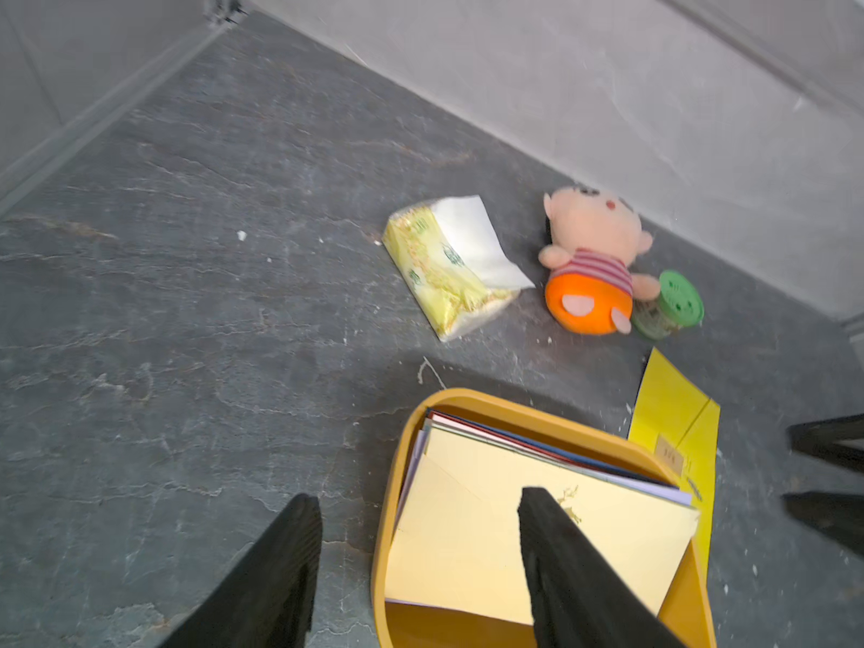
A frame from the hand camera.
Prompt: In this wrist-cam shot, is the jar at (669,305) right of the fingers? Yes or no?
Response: yes

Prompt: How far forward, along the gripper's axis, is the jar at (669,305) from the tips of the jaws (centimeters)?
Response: It's 31.9 centimeters.

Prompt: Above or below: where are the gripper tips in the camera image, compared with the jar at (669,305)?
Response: In the camera image, the gripper tips are below the jar at (669,305).

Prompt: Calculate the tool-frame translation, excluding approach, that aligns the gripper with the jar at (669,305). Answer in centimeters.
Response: The gripper should go 29.2 centimeters to the right and 9.9 centimeters down.

